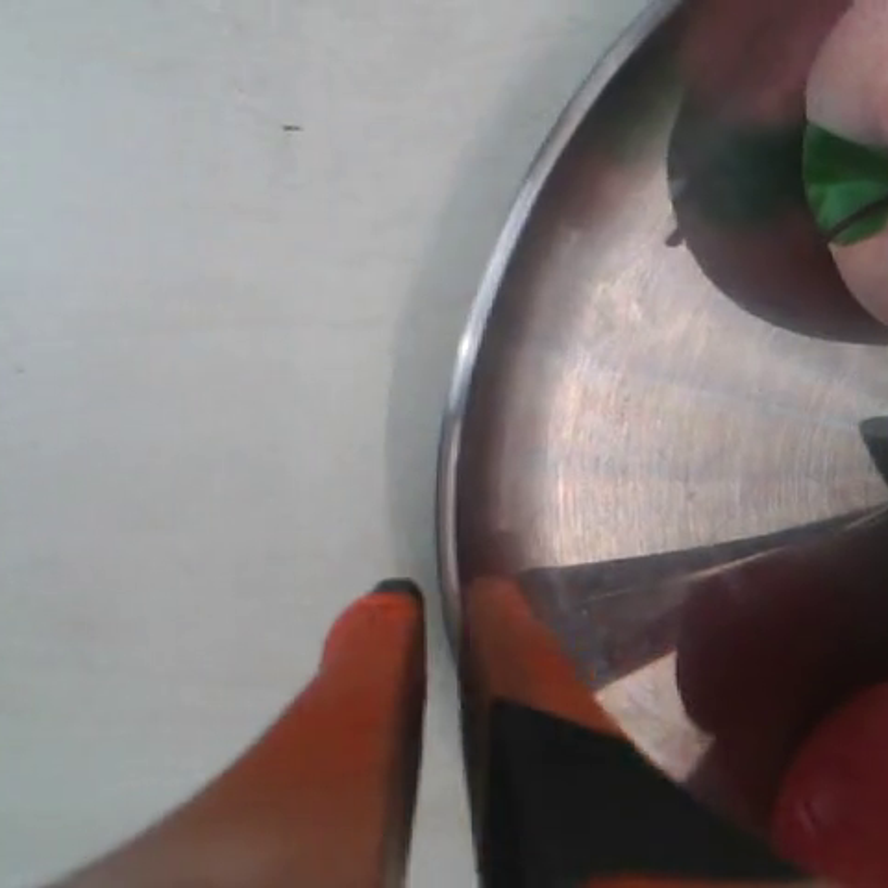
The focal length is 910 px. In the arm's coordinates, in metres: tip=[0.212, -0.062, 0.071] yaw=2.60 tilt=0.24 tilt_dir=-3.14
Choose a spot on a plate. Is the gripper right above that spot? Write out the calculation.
Plate: pixel (628, 426)
Where the gripper would land: (376, 481)
Offset right in the picture ≈ 0.046 m
Offset up in the picture ≈ 0.014 m
Picture right, in the arm's axes = (cos(yaw), sin(yaw)) = (cos(2.60), sin(2.60)) = (-0.857, 0.516)
Picture up, in the arm's axes = (-sin(yaw), cos(yaw)) = (-0.516, -0.857)
Move = offset right × picture right + offset up × picture up = 0.046 × (-0.857, 0.516) + 0.014 × (-0.516, -0.857) = (-0.047, 0.012) m
Goal = tip + move = (0.212, -0.062) + (-0.047, 0.012) = (0.165, -0.050) m
Length of the move = √((-0.047)² + 0.012²) = 0.049 m
Lined up (within 0.02 m)? 0.049 ≥ 0.02, so no
